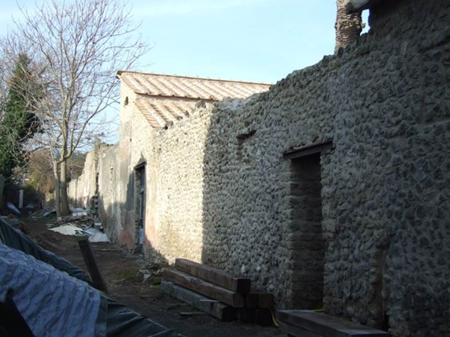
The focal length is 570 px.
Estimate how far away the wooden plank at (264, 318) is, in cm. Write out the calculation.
Endpoints: (253, 317), (272, 317)
Real span ≈ 23.4 cm
Span in the image = 272 - 253 = 19 px
Distance from the camera = focal length * real span / span in the image = 570 * 23.4 / 19 = 702.0 cm
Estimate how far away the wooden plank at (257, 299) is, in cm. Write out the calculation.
Endpoints: (245, 299), (274, 301)
Real span ≈ 36.0 cm
Span in the image = sqrt((274 - 245)^2 + (301 - 299)^2) = 29 px
Distance from the camera = focal length * real span / span in the image = 570 * 36.0 / 29 = 707.6 cm
